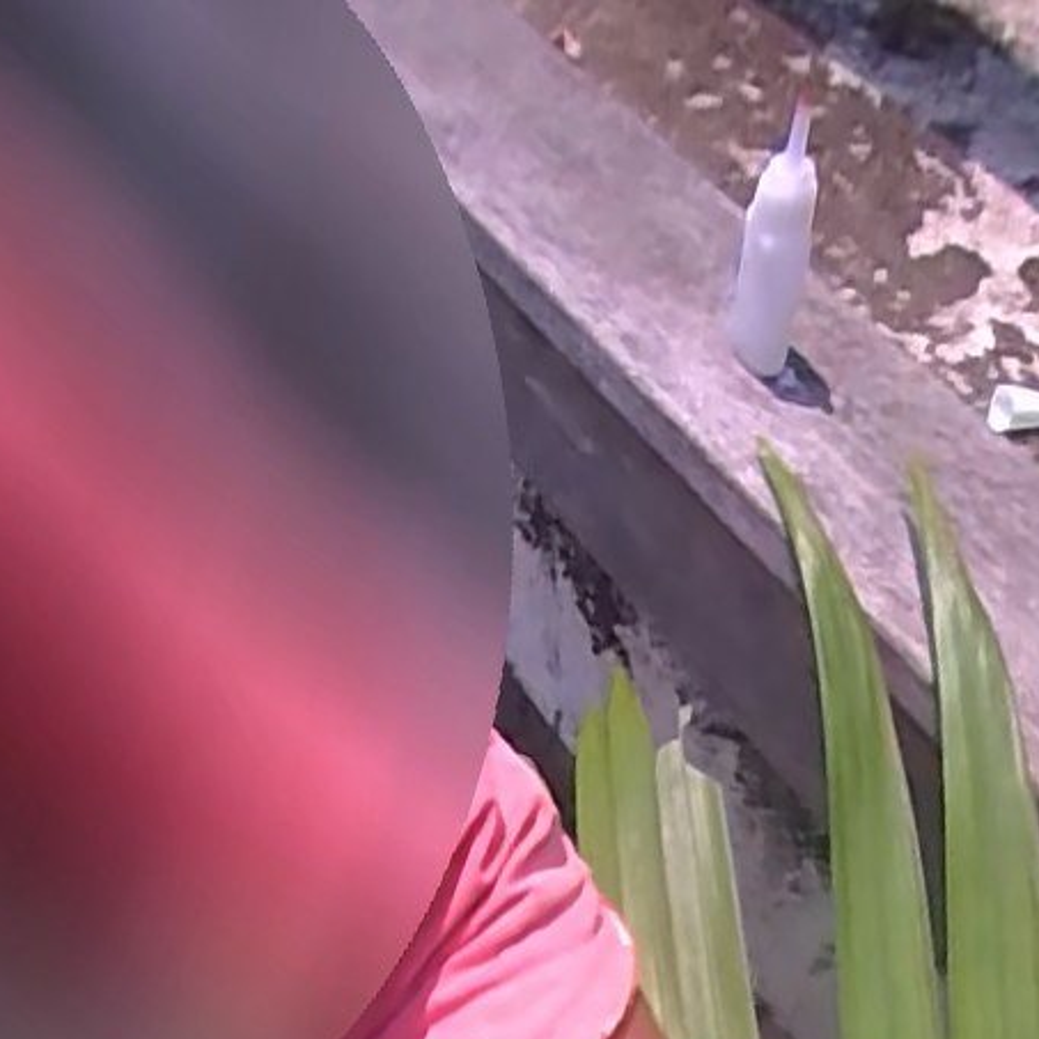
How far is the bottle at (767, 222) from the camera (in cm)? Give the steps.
Edge pixels: (801, 101), (757, 377)
Real size ≈ 8.3 cm
Size in pixels = sqrt((801 - 757)^2 + (377 - 101)^2) = 279 px
Focal length ≈ 1300 px
Distance = focal length * real size / size in pixels = 1300 * 8.3 / 279 = 38.7 cm
